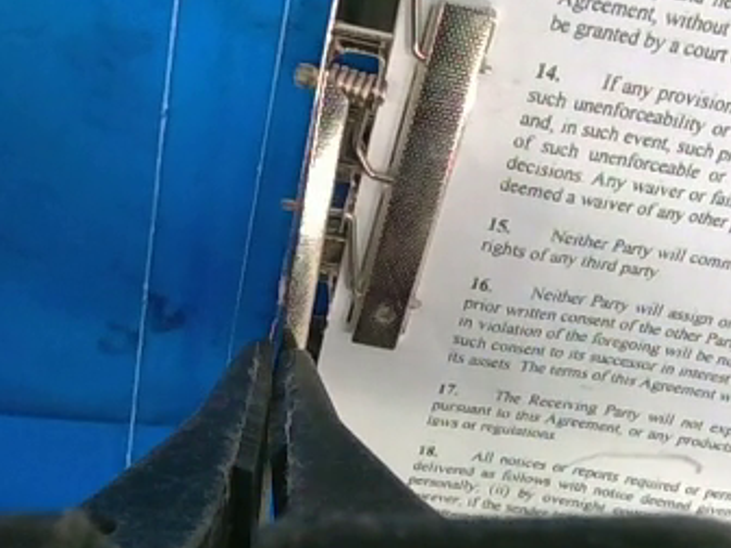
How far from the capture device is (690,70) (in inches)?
6.10

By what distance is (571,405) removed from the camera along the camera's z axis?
191mm

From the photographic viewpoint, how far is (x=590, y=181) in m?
0.163

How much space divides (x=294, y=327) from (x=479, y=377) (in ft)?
0.149

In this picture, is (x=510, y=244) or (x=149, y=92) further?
(x=510, y=244)

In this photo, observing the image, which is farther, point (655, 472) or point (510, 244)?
point (655, 472)

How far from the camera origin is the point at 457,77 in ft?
0.488

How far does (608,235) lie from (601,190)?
0.010m

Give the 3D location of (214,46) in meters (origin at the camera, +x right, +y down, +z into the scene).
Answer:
(-0.026, -0.039, 0.144)

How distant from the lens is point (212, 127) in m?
0.151

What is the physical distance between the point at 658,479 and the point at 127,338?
126 mm

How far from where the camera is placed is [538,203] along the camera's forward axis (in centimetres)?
16.5

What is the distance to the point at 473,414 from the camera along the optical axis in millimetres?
189

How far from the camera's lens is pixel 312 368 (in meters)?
0.134

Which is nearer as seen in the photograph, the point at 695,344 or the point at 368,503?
the point at 368,503

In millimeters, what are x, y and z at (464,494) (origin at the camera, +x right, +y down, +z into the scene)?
(23, 51, 201)

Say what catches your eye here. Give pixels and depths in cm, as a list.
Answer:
- metal clip [429,151]: 15.5 cm

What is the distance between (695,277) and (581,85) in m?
0.050
